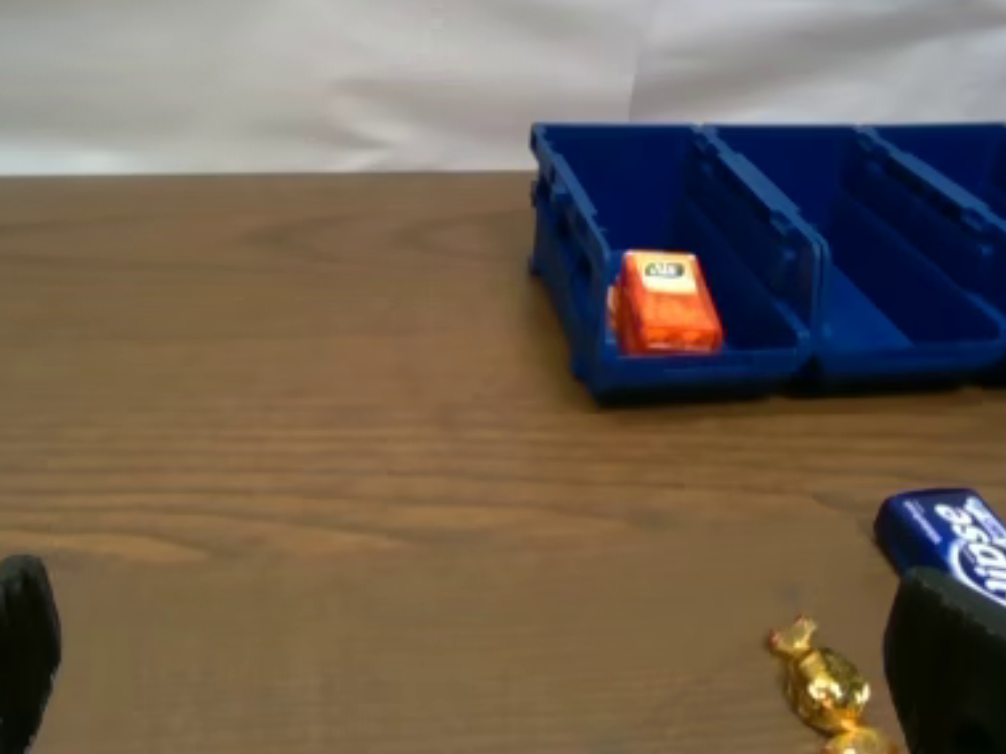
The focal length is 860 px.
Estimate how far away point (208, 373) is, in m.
0.416
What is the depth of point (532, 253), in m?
0.499
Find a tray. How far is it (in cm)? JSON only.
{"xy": [874, 256], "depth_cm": 47.5}
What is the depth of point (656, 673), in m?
0.286
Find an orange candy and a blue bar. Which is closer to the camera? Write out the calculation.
Orange candy: at (664, 303), depth ≈ 39.2 cm
Blue bar: at (994, 564), depth ≈ 29.0 cm
Compare the depths: 29.0 < 39.2
Answer: blue bar
